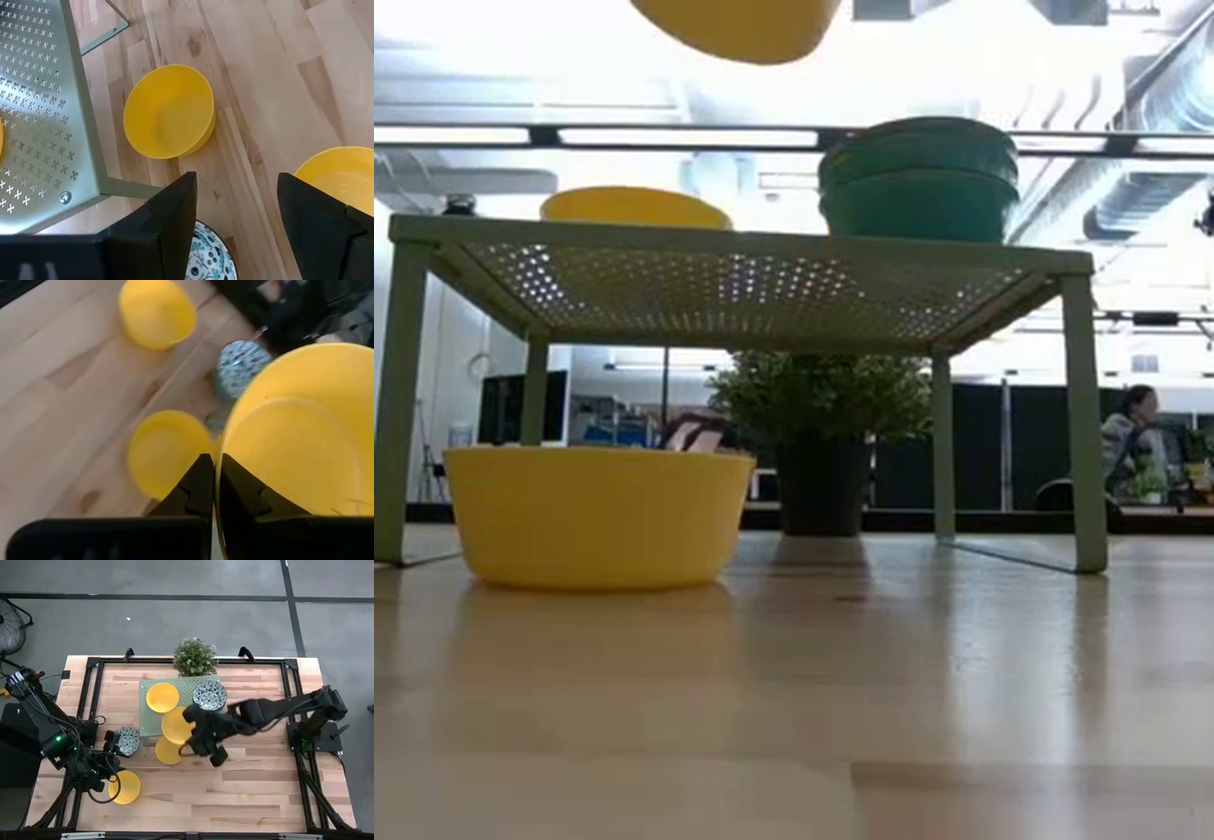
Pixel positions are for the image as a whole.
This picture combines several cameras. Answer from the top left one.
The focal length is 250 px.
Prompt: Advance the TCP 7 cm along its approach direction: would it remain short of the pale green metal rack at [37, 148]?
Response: yes

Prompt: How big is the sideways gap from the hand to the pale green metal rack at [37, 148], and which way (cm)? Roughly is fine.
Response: 15 to the left

